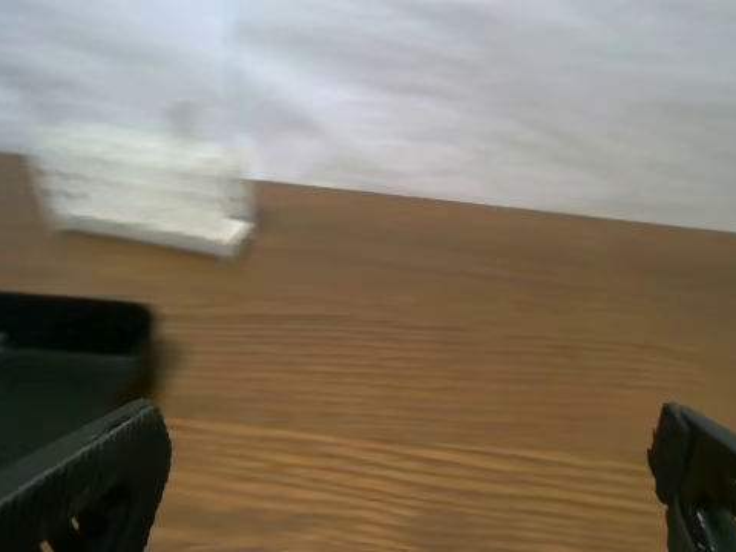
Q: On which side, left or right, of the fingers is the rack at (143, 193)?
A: Left
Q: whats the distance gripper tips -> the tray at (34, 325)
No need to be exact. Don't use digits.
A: Three hundred forty millimetres
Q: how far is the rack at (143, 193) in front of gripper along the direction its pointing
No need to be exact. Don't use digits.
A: Three hundred twenty-four millimetres
